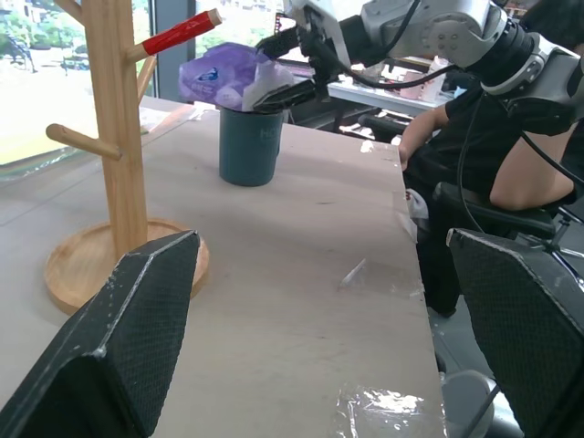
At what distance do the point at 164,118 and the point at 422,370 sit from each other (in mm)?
589

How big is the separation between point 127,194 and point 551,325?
26.2cm

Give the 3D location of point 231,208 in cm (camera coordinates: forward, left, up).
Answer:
(41.1, 6.9, 1.3)

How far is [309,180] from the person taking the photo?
0.509 metres

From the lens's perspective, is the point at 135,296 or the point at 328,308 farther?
the point at 328,308

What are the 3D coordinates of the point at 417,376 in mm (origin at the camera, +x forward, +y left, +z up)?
(254, -89, -111)

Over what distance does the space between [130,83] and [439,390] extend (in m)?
0.294

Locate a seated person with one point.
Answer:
[474, 172]

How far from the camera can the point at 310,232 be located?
39.4 centimetres

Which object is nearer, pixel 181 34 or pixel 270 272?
pixel 181 34

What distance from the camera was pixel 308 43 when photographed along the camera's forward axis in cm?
34.1

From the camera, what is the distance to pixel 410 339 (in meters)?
0.284

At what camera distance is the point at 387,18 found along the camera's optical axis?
0.315 m

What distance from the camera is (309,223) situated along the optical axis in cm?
41.1

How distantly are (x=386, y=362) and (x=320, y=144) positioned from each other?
468 millimetres

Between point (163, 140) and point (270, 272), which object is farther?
point (163, 140)

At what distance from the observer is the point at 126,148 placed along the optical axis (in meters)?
0.246

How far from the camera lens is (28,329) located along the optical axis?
0.237 metres
